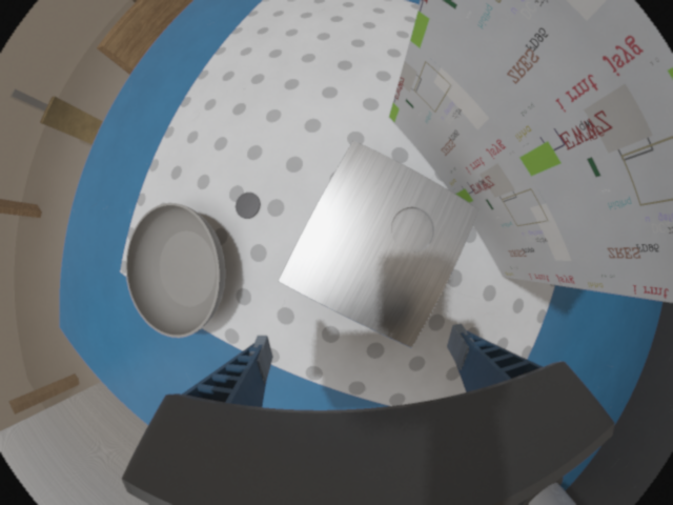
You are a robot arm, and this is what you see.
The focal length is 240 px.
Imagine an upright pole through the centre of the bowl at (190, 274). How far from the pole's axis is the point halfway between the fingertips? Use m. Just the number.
0.15

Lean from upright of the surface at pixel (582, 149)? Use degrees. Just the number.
0

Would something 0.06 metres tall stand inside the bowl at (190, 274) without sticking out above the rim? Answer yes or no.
No.

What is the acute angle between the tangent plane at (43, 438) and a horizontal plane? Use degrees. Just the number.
90

